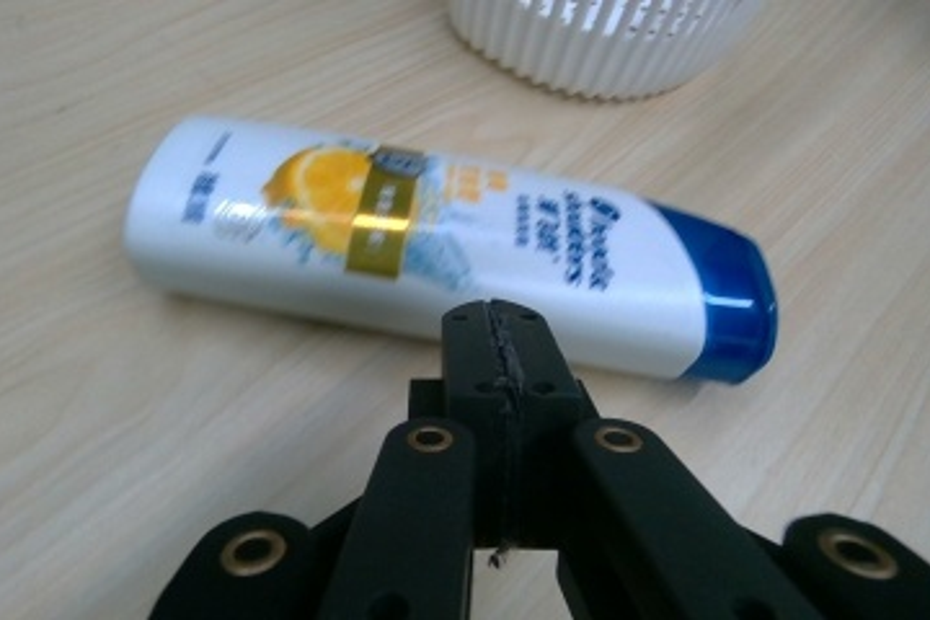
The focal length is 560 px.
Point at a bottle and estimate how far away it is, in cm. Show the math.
Location: (350, 231)
Opposite edges: (134, 192), (775, 307)
Apparent span = √((775 - 134)² + (307 - 192)²) = 651 px
Real span ≈ 16.6 cm
Distance = focal length · real span / apparent span = 560 · 16.6 / 651 = 14.3 cm
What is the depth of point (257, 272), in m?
0.14
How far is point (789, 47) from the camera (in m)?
0.26
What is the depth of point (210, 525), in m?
0.13
